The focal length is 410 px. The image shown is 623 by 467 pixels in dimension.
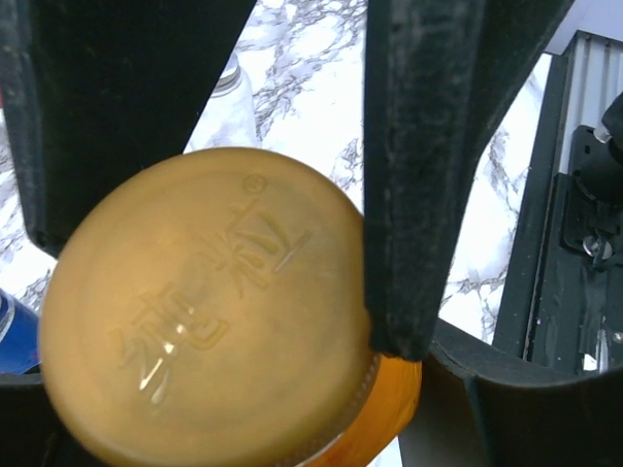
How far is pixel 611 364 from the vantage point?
369mm

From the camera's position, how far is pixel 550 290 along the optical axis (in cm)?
41.2

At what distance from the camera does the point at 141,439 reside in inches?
1.82

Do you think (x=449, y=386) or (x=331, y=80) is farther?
(x=331, y=80)

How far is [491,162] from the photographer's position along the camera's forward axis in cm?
49.2

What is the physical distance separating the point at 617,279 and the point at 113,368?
1.662ft

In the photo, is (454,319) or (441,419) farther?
(454,319)

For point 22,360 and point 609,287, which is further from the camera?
point 609,287

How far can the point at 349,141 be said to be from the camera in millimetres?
497

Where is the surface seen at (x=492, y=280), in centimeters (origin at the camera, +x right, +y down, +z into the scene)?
(18.6, 4.9, 41.1)

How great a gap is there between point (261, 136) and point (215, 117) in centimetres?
12.0

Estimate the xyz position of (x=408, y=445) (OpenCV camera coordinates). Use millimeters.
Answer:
(24, 52, 97)

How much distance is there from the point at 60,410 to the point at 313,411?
0.111 feet

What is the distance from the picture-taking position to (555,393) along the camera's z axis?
42 millimetres

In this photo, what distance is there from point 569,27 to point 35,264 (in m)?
0.799

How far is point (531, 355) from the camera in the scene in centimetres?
37.7

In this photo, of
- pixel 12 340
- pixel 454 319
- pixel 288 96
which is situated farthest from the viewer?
pixel 288 96

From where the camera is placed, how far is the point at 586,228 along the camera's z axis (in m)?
0.443

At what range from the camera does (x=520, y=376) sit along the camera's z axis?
0.064 metres

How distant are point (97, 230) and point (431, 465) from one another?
2.94 inches

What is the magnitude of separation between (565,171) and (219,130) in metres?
0.418

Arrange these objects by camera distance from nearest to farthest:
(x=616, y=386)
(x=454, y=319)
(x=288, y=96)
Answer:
(x=616, y=386), (x=454, y=319), (x=288, y=96)

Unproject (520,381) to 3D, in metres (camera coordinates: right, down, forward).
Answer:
(0.032, 0.023, 0.060)
